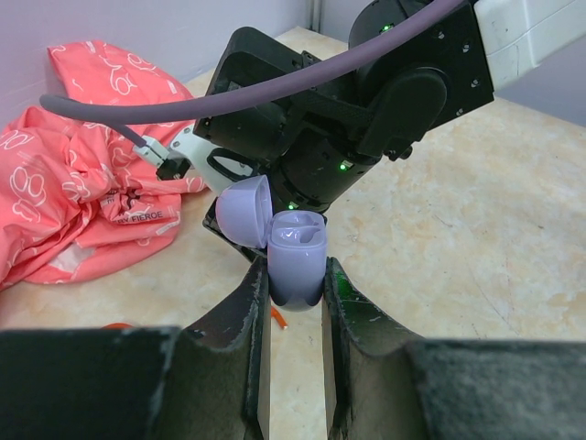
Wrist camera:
**What is the depth value of the charging case near column 295, row 255?**
0.111 m

**What is the depth value of point column 293, row 402?**
0.316 m

**What is the depth value of point column 302, row 362?**
0.339 m

**What is the depth value of point column 74, row 348?**
0.034 m

**What is the depth value of point column 84, row 227?**
0.403 m

**What is the depth value of point column 386, row 326?**
0.080 m

**Measure how far point column 202, row 229 and the charging case near column 295, row 255 are from each other.**
0.348 m

